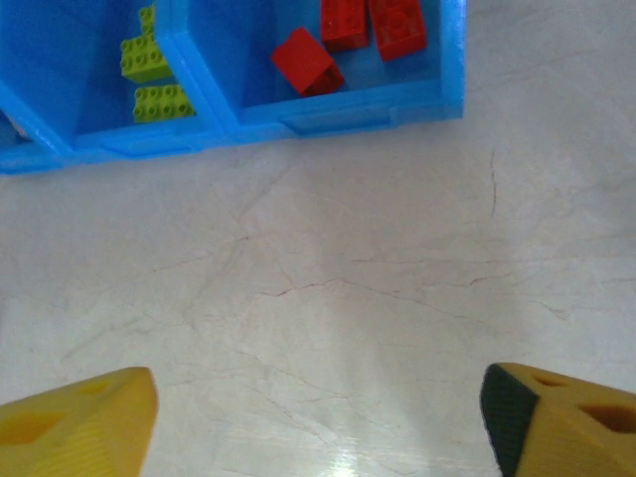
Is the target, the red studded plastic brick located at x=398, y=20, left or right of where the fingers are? Right.
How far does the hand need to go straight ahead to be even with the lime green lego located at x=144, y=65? Roughly 11.6 inches.
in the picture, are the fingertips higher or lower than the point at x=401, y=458 Higher.
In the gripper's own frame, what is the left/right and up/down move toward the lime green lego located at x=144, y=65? 5.8 inches left, 2.4 inches up.
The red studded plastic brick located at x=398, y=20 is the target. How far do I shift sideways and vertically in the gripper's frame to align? 2.2 inches right, 3.5 inches up.
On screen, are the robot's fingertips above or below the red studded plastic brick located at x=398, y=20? Below.
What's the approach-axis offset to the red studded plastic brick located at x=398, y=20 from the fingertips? Roughly 9.3 inches.
